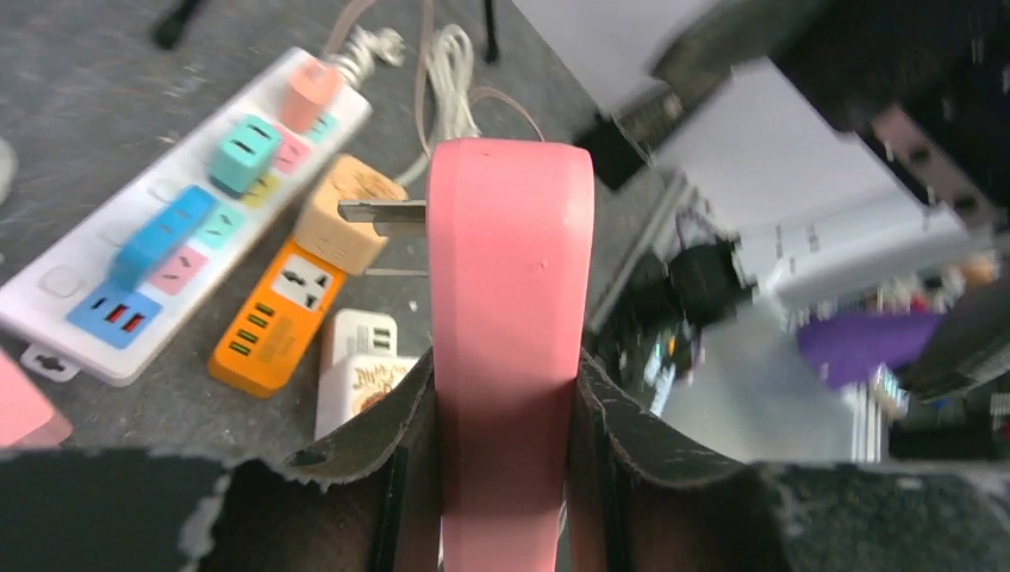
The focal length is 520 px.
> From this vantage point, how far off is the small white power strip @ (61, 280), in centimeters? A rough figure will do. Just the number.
29
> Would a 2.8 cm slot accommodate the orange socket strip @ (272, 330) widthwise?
no
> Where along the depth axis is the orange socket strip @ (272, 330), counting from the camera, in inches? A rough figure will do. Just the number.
14
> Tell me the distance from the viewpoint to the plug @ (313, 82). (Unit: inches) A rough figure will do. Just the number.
15
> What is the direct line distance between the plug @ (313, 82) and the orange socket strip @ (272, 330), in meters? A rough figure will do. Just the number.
0.19
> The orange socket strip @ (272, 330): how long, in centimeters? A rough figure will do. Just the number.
11
